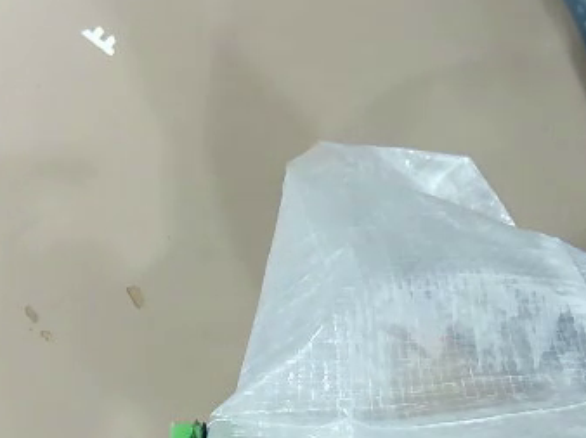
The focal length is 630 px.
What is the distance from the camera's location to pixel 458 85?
35.3cm

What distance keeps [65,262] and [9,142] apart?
7.2 cm

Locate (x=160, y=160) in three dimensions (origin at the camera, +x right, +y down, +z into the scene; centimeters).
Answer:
(-7.0, -3.2, 32.7)

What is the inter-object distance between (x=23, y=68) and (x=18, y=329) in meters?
0.144

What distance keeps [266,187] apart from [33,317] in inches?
5.71

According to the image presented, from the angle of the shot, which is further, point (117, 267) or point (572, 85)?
point (572, 85)

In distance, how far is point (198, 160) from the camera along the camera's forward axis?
33.0cm

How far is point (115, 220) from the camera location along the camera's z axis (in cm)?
32.4

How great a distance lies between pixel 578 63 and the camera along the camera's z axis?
36.5 centimetres

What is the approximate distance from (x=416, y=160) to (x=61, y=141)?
0.610 feet

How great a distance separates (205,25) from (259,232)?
0.117 meters

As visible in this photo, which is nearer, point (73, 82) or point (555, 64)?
point (73, 82)

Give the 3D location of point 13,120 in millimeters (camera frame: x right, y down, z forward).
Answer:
(-149, -56, 312)

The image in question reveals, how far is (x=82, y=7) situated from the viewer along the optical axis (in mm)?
317

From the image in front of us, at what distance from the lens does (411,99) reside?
34.8 cm

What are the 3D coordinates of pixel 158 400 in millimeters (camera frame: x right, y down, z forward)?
(-74, 100, 330)

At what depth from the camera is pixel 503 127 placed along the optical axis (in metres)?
0.358

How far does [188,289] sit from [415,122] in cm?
15.7

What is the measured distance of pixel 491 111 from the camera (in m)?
0.357

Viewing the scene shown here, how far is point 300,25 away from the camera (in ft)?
1.105

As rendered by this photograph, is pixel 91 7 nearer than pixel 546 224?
Yes
